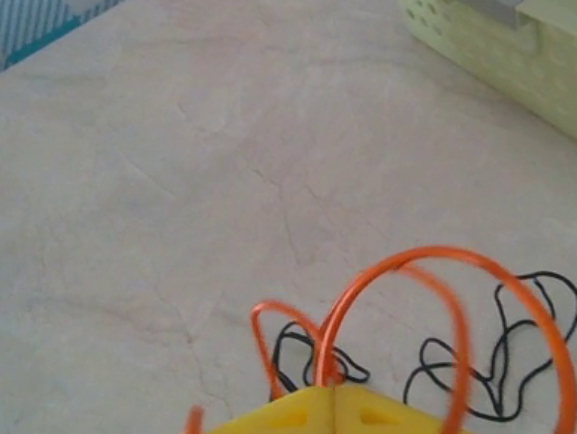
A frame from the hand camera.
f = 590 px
The beige marbled table at (154, 181) appears at a camera distance of 39 cm.
The segment joining the pale green perforated basket at (571, 92) and the beige marbled table at (154, 181) has a length of 26 cm.
The pale green perforated basket at (571, 92) has a depth from the camera of 26 cm.
